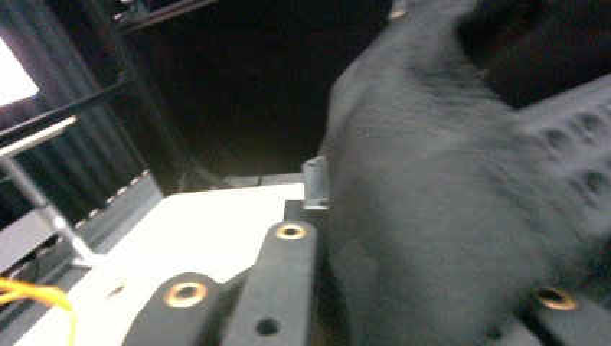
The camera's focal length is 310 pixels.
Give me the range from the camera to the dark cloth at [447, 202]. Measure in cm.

The dark cloth at [447, 202] sits about 6.1 cm away.

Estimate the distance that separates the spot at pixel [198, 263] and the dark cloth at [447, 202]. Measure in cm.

I get 45.7 cm.

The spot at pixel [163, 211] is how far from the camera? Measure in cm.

Its depth is about 62.8 cm.

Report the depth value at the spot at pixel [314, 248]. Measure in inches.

2.9 in from the camera.

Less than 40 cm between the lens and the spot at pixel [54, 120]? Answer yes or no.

no

